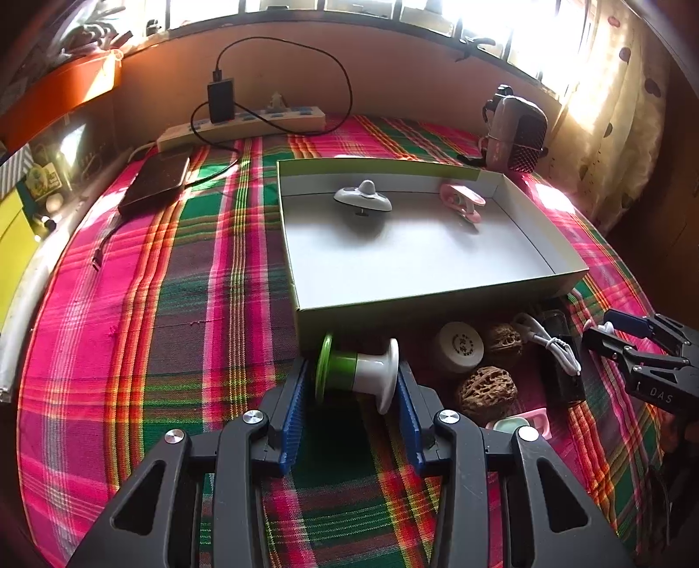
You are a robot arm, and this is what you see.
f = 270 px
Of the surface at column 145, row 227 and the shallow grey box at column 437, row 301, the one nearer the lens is the shallow grey box at column 437, row 301.
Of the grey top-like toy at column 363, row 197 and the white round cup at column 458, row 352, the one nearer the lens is the white round cup.
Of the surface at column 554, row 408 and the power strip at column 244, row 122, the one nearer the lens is the surface at column 554, row 408.
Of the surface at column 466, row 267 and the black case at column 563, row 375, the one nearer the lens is the black case at column 563, row 375.
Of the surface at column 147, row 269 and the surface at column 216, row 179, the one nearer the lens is the surface at column 147, row 269.
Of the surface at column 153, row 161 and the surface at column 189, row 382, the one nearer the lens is the surface at column 189, row 382.
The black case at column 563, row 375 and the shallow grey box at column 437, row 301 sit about 0.097 m from each other.
